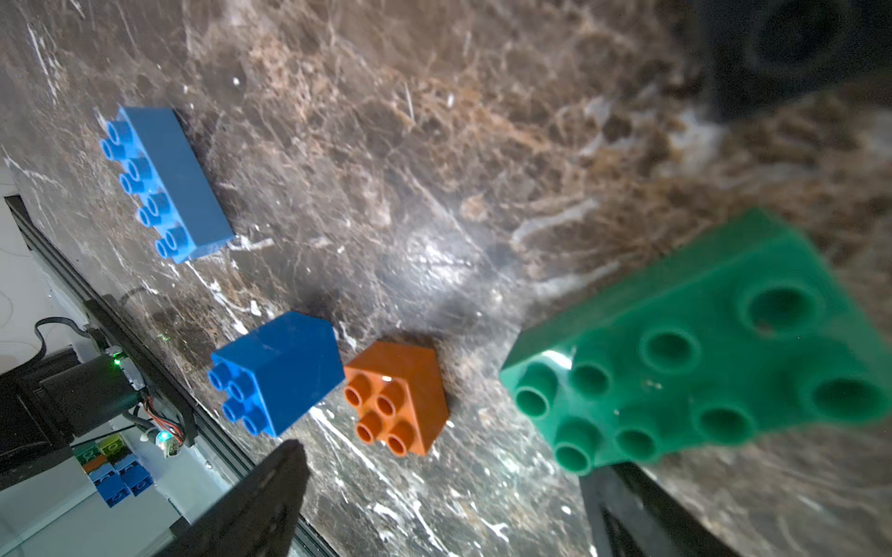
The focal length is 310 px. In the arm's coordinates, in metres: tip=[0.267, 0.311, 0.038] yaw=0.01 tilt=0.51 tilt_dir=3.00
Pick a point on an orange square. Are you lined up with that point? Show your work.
Orange square: at (395, 398)
Spot straight below the gripper: (482, 396)
Gap right in the image ≈ -0.024 m
Gap up in the image ≈ 0.006 m
Image right, in the arm's axes = (cos(yaw), sin(yaw)) = (cos(0.01), sin(0.01)) = (1.000, 0.010)
Image up, in the arm's axes = (-sin(yaw), cos(yaw)) = (-0.010, 1.000)
Move = gap right × image right + gap up × image up = -0.024 × (1.000, 0.010) + 0.006 × (-0.010, 1.000) = (-0.024, 0.006) m
Target = tip + move = (0.267, 0.311) + (-0.024, 0.006) = (0.243, 0.317) m
Length of the move = √((-0.024)² + 0.006²) = 0.025 m
Lined up (within 0.02 m)? 0.025 ≥ 0.02, so no
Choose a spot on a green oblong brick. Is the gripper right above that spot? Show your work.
Green oblong brick: at (700, 347)
Spot straight below the gripper: (482, 396)
Gap right in the image ≈ 0.050 m
Gap up in the image ≈ 0.051 m
Image right, in the arm's axes = (cos(yaw), sin(yaw)) = (cos(0.01), sin(0.01)) = (1.000, 0.010)
Image up, in the arm's axes = (-sin(yaw), cos(yaw)) = (-0.010, 1.000)
Move = gap right × image right + gap up × image up = 0.050 × (1.000, 0.010) + 0.051 × (-0.010, 1.000) = (0.049, 0.051) m
Target = tip + move = (0.267, 0.311) + (0.049, 0.051) = (0.316, 0.362) m
Length of the move = √(0.049² + 0.051²) = 0.071 m
Lined up (within 0.02 m)? 0.071 ≥ 0.02, so no
